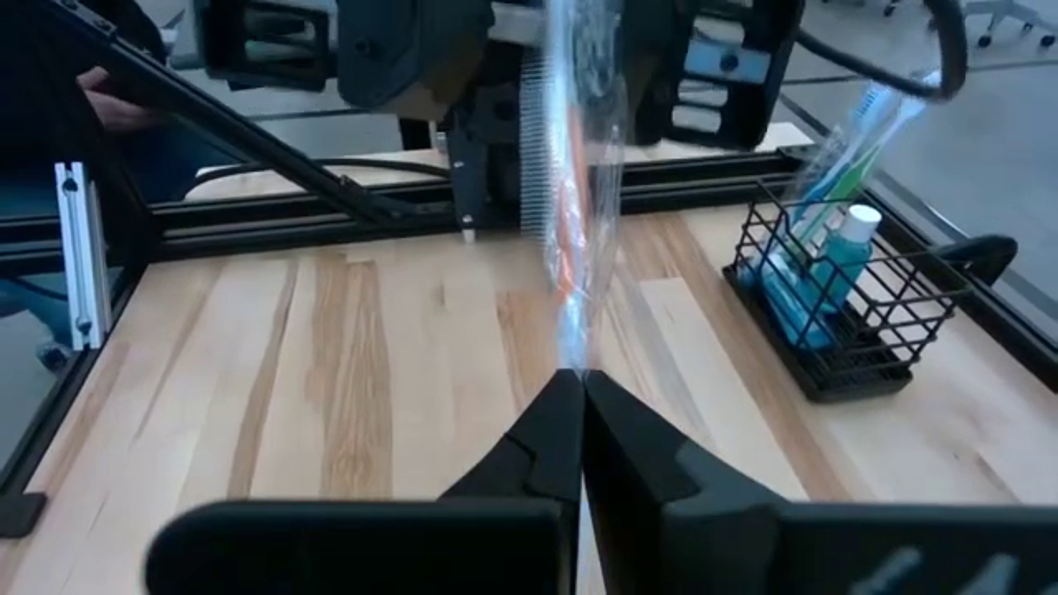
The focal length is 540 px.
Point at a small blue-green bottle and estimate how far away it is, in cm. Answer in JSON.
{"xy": [847, 248], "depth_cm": 40.1}
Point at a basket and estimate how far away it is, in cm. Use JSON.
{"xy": [876, 329], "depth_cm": 38.5}
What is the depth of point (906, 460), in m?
0.358
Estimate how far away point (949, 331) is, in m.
0.446
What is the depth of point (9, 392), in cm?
40.0
